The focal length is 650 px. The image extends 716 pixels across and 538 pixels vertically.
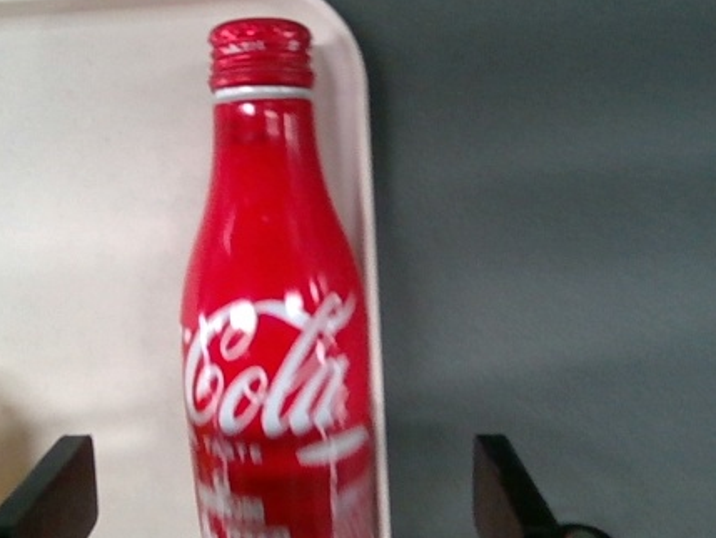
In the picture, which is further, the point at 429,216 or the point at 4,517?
the point at 429,216

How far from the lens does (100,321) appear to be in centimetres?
21.0

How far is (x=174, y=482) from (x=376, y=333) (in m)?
0.085

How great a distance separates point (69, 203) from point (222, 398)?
92mm

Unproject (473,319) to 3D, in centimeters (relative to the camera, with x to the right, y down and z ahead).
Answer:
(3.8, 1.7, 21.8)

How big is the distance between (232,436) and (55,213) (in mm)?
100

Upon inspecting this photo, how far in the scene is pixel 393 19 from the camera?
0.204m

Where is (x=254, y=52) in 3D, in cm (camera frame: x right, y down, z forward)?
(-2.7, -5.6, 16.2)

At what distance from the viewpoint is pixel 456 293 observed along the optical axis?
0.710ft

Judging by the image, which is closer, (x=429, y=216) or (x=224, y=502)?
(x=224, y=502)

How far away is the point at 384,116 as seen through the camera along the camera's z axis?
208 millimetres

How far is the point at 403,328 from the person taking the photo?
0.711 feet

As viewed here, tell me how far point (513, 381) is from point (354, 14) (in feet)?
0.433

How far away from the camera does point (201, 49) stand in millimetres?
201

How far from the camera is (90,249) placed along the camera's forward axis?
20.7 cm

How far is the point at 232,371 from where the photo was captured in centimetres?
16.1

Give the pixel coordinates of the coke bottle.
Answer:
(274, 376)

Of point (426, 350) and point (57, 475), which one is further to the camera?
point (426, 350)
